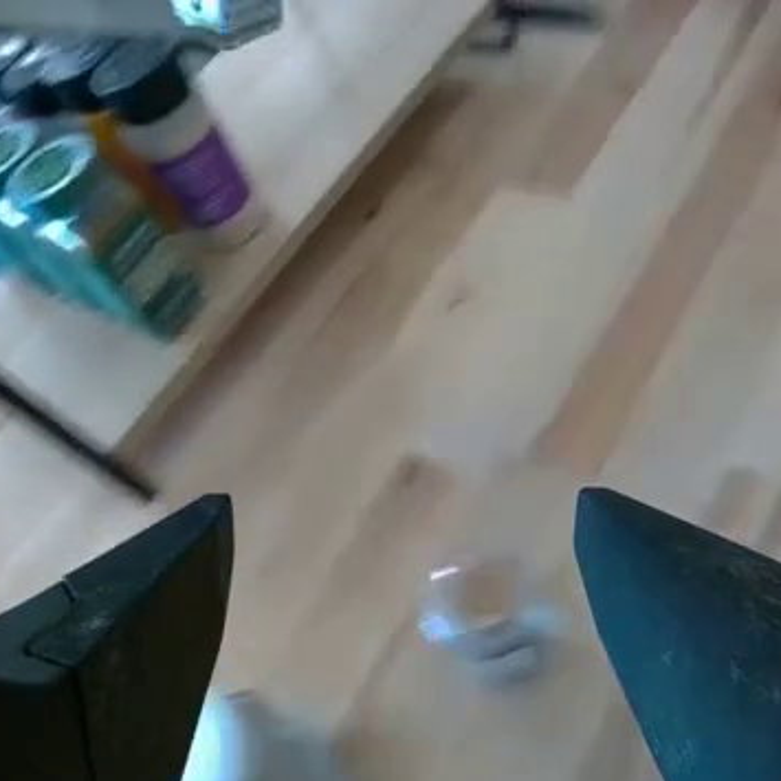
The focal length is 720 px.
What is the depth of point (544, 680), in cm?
27.8
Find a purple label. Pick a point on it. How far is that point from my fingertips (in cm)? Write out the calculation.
Where the fingertips would meet: at (396, 526), depth: about 11.0 cm
Purple label: at (201, 174), depth: about 37.6 cm
Ahead = object depth - fingertip depth = 37.6 - 11.0 = 26.6 cm
Right of the fingertips: about -7.9 cm
Down from the fingertips: about -13.9 cm
Total distance = sqrt(ahead^2 + right^2 + down^2) = sqrt(26.6^2 + (-7.9)^2 + (-13.9)^2) = 31.0 cm
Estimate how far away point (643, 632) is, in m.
0.086
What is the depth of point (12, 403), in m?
0.309
